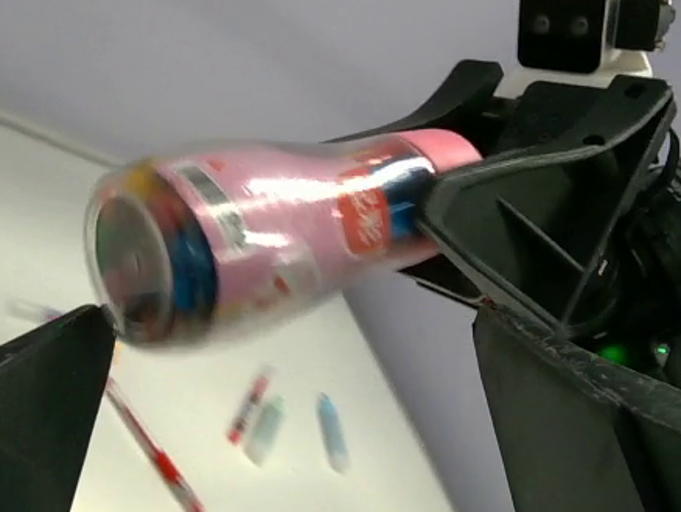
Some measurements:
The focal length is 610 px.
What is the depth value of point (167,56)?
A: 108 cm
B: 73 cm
B: 73 cm
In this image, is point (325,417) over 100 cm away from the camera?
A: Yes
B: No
B: No
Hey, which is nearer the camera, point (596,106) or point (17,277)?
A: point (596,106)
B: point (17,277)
A: point (596,106)
